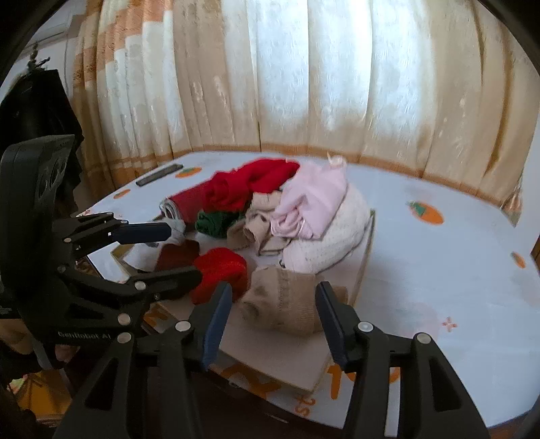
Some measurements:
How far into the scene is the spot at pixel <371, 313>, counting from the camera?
18.0 cm.
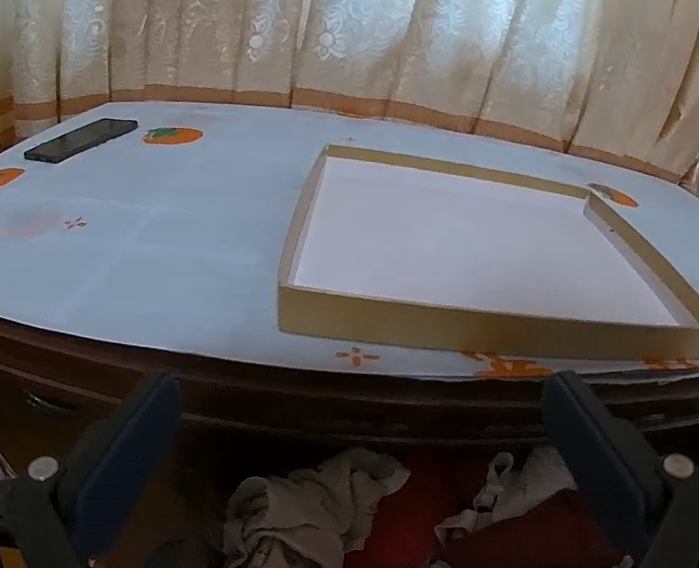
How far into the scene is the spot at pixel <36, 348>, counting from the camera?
19.2 cm.
